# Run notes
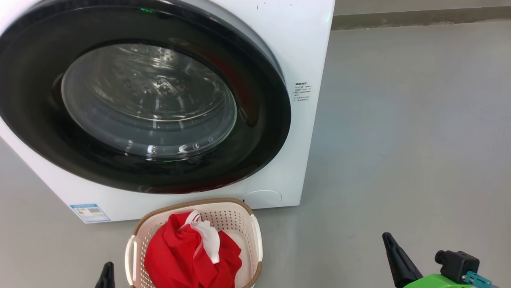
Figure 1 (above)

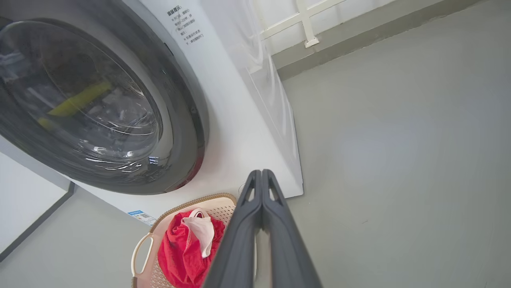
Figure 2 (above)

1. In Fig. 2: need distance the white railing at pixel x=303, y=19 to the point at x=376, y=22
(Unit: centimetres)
About 34.2 cm.
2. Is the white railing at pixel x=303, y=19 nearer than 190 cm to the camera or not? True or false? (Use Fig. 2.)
True.
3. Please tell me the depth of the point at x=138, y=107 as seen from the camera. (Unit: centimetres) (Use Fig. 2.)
About 41.1 cm.
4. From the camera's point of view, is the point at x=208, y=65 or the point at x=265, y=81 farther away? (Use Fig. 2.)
The point at x=265, y=81.
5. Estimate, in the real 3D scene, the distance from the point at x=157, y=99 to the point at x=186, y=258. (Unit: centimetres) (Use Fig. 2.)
About 33.2 cm.
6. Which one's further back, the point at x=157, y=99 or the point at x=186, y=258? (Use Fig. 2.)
The point at x=186, y=258.
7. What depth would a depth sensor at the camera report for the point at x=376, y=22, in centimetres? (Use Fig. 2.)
About 89.8 cm.
